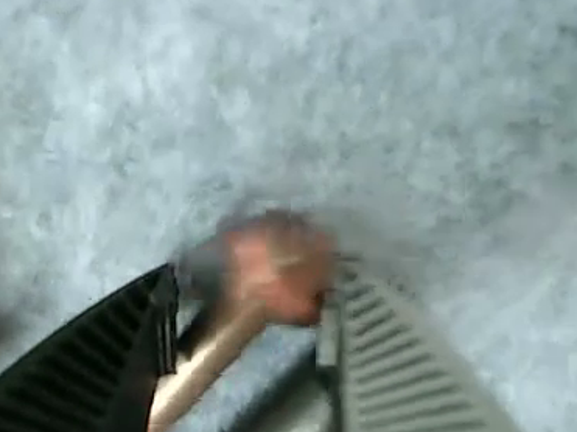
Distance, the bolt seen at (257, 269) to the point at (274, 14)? Approx. 4.0 centimeters
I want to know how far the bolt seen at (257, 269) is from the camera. Approx. 11.3 centimeters
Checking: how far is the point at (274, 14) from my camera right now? Approx. 10.3 centimeters
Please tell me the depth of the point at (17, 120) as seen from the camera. Approx. 10.6 centimeters
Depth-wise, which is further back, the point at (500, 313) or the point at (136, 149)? The point at (500, 313)
